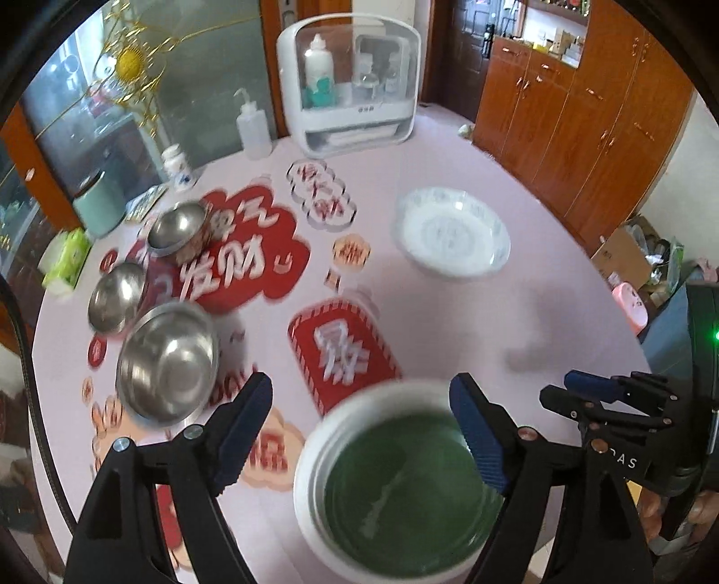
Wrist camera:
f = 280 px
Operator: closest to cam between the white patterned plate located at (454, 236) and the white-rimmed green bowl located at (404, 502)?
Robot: the white-rimmed green bowl
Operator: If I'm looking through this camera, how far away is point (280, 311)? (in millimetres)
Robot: approx. 327 millimeters
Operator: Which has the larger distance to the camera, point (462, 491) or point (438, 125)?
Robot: point (438, 125)
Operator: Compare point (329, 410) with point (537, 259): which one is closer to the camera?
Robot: point (329, 410)
